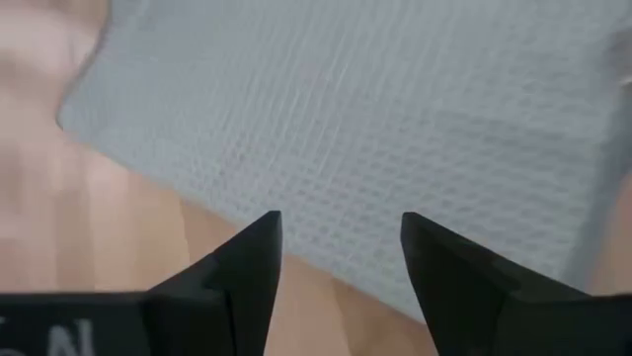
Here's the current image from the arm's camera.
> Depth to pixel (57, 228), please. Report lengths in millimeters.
266 mm
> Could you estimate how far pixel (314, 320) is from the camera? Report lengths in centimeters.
16.7 cm
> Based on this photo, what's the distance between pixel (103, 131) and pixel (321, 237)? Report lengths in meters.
0.208 m
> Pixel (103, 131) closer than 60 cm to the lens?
yes
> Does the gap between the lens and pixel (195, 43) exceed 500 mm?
no
